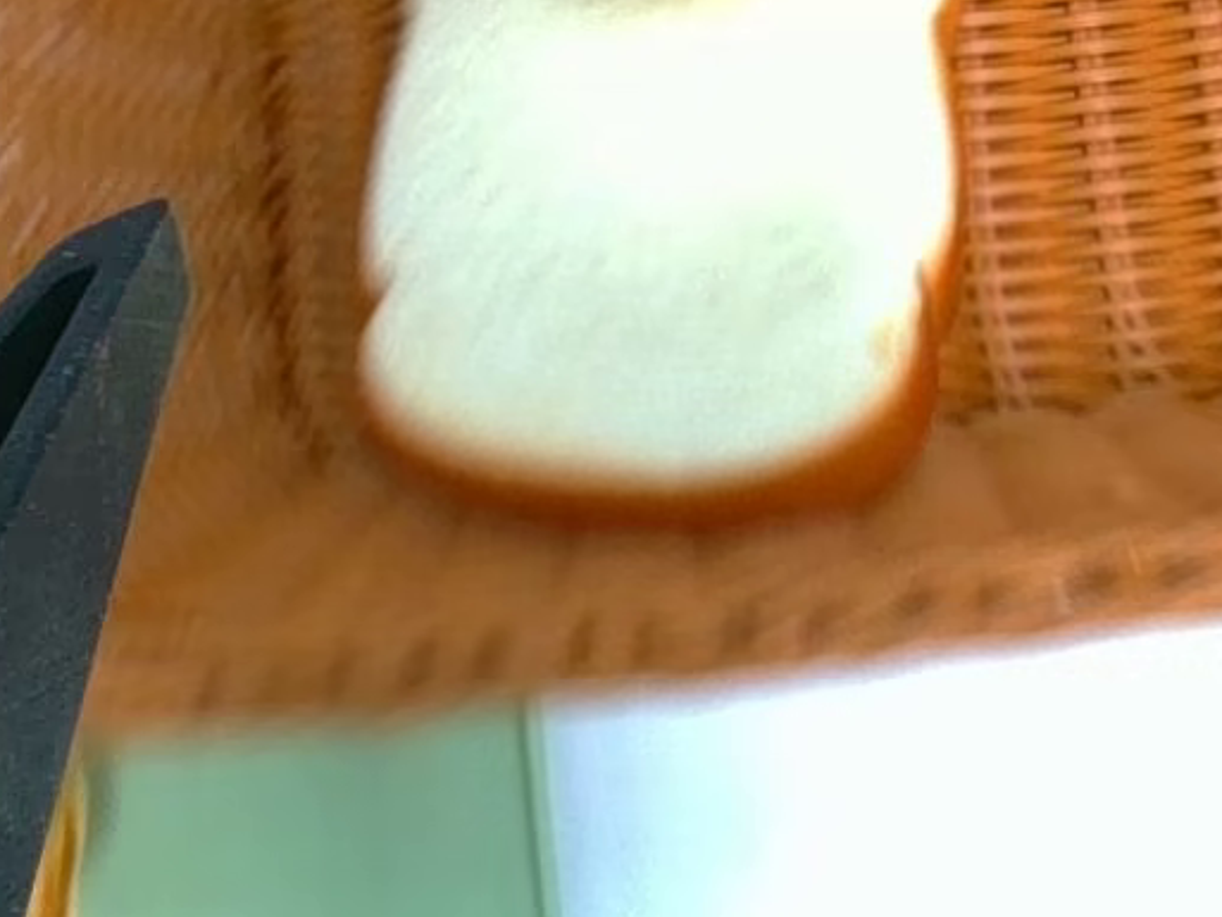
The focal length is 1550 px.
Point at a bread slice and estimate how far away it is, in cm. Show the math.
Pixel: (665, 141)
Endpoints: (370, 176), (958, 203)
Span in pixels = sqrt((958 - 370)^2 + (203 - 176)^2) = 589 px
True span: about 10.1 cm
Depth = focal length * true span / span in pixels = 1550 * 10.1 / 589 = 26.6 cm
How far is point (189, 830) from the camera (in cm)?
32.1
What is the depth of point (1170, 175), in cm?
30.5
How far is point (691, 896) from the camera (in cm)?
30.7
